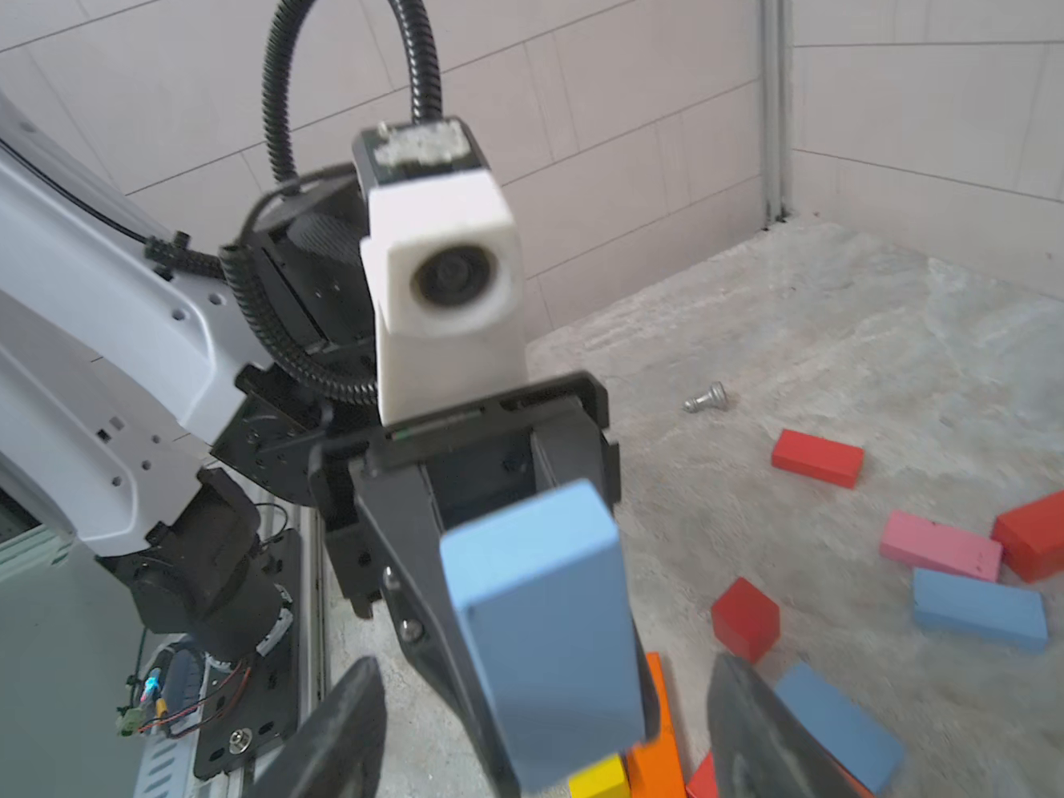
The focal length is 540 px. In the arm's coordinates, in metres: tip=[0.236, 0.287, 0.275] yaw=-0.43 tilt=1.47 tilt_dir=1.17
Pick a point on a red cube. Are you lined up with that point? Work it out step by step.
Red cube: pixel (747, 618)
Where the gripper would land if it went straight down: (562, 710)
Gap right in the picture ~ 0.068 m
Gap up in the picture ~ 0.152 m
Picture right, in the arm's axes = (cos(yaw), sin(yaw)) = (cos(-0.43), sin(-0.43)) = (0.909, -0.417)
Picture up, in the arm's axes = (-sin(yaw), cos(yaw)) = (0.417, 0.909)
Move = gap right * picture right + gap up * picture up = 0.068 * (0.909, -0.417) + 0.152 * (0.417, 0.909) = (0.125, 0.110) m
Target = tip + move = (0.236, 0.287) + (0.125, 0.110) = (0.361, 0.397) m
Distance to move = sqrt(0.125**2 + 0.110**2) = 0.167 m
Lined up (within 0.02 m)? 0.167 >= 0.02, so no
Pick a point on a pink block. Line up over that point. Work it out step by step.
Pink block: pixel (929, 545)
Where the gripper would land if it went straight down: (562, 710)
Gap right in the picture ~ 0.194 m
Gap up in the picture ~ 0.187 m
Picture right, in the arm's axes = (cos(yaw), sin(yaw)) = (cos(-0.43), sin(-0.43)) = (0.909, -0.417)
Picture up, in the arm's axes = (-sin(yaw), cos(yaw)) = (0.417, 0.909)
Move = gap right * picture right + gap up * picture up = 0.194 * (0.909, -0.417) + 0.187 * (0.417, 0.909) = (0.254, 0.089) m
Target = tip + move = (0.236, 0.287) + (0.254, 0.089) = (0.490, 0.376) m
Distance to move = sqrt(0.254**2 + 0.089**2) = 0.269 m
Lined up to begin with (within 0.02 m)? 0.269 >= 0.02, so no
